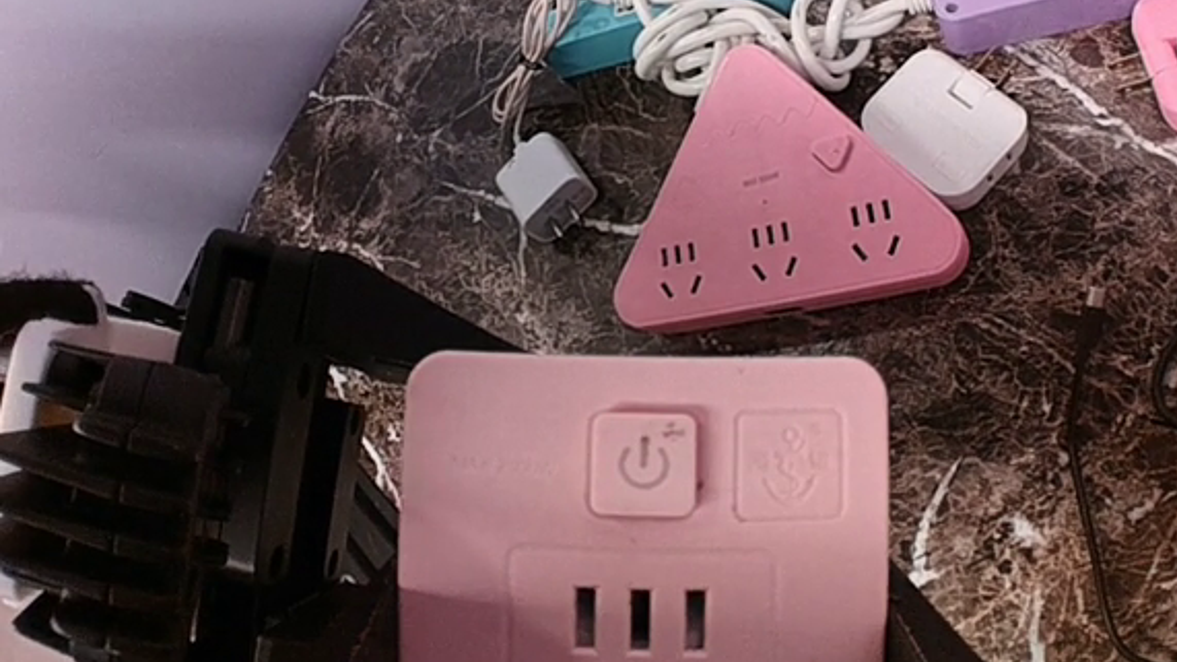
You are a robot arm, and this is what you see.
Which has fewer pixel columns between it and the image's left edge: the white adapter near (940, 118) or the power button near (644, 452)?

The power button.

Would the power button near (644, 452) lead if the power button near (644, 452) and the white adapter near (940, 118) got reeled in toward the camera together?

Yes.

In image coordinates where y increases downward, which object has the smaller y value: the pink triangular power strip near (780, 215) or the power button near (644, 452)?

The pink triangular power strip.

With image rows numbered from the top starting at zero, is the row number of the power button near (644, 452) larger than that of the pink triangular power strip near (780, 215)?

Yes.

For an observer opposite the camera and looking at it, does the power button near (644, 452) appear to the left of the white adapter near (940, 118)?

No.

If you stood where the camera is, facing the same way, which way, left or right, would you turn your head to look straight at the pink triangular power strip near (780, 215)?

Right.

